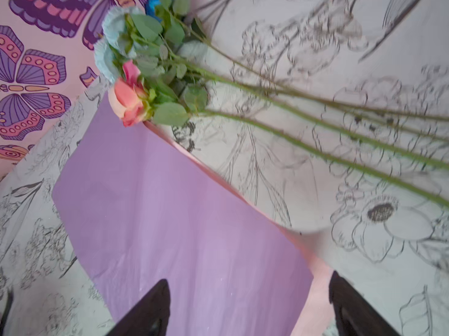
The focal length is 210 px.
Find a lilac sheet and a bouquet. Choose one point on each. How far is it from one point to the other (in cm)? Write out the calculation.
Lilac sheet: pixel (155, 223), depth ~ 31.8 cm
Bouquet: pixel (159, 90), depth ~ 33.0 cm
Offset across the image ~ 19.7 cm
Depth offset = 33.0 - 31.8 = 1.2 cm
Straight-line distance = sqrt(offset across the image**2 + depth offset**2) = sqrt(19.7**2 + 1.2**2) = 19.7 cm
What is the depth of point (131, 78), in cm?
36.4
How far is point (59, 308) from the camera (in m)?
0.382
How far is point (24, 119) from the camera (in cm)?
53.9
